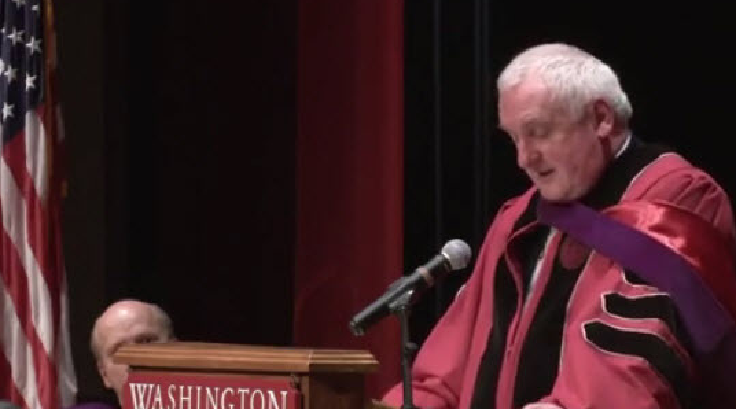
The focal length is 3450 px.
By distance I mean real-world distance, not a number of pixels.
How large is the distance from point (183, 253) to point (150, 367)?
26.6 feet

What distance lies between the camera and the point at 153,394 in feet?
18.5

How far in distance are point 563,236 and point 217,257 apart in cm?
662

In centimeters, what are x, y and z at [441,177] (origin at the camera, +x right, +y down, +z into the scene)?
(25, -9, 1171)

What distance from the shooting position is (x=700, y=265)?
674 cm

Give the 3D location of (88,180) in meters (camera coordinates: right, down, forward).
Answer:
(-1.13, -0.10, 13.90)

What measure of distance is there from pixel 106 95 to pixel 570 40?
2.90 m

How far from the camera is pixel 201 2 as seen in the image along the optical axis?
13.7m

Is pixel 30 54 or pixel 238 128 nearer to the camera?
pixel 30 54

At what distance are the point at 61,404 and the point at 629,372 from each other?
4.91 metres

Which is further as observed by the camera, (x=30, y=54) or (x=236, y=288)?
(x=236, y=288)

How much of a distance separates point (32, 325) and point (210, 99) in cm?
286

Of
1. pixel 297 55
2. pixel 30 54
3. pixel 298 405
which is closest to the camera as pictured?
pixel 298 405

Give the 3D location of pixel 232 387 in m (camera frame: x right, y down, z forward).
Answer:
(-0.22, 0.29, 5.48)

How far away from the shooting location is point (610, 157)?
715 cm

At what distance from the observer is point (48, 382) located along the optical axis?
10845mm

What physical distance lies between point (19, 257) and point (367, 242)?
1452mm

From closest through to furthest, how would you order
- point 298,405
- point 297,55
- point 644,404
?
point 298,405, point 644,404, point 297,55

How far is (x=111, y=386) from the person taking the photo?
9.20m

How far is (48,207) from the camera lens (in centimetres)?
1107

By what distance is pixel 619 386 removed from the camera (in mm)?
6384

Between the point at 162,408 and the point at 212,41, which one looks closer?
the point at 162,408

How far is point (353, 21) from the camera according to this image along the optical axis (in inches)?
467
